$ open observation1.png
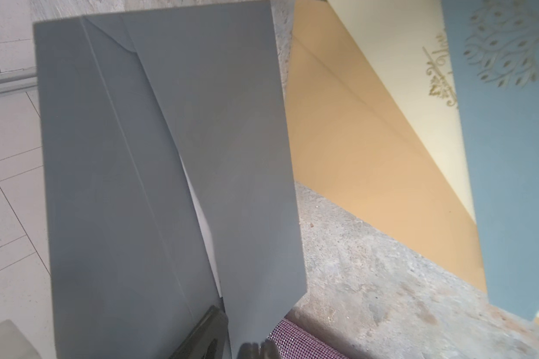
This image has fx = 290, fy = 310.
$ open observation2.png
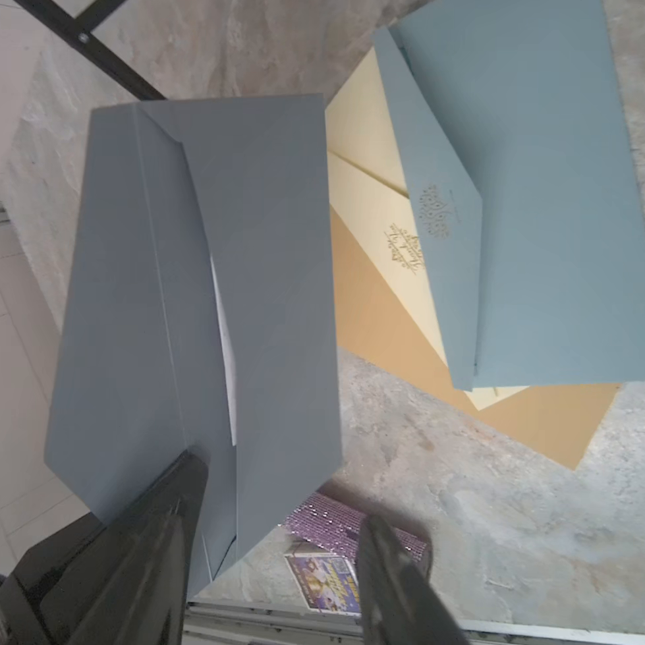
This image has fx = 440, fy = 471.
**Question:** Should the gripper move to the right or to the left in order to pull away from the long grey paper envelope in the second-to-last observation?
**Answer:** Right.

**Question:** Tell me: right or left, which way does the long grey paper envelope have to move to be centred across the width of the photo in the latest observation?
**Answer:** Left.

